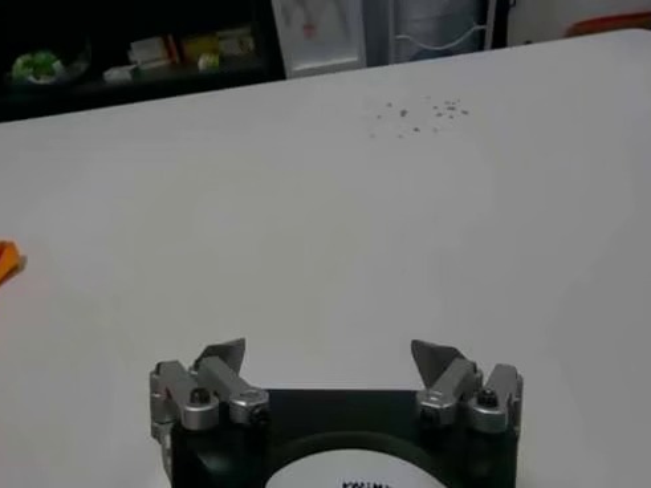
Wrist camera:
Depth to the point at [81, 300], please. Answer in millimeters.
The estimated depth of the point at [81, 300] from the camera is 368 millimeters.

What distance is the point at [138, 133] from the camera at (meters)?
The estimated depth of the point at [138, 133] from the camera is 0.597 meters.

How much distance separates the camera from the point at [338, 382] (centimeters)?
In camera coordinates, the point at [338, 382] has a depth of 28.0 centimeters.

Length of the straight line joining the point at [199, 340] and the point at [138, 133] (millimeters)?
Straight-line distance, the point at [199, 340] to the point at [138, 133]: 396 millimeters.

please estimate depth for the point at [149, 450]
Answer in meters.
The point at [149, 450] is at a depth of 0.262 meters.

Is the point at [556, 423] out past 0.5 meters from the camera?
No.

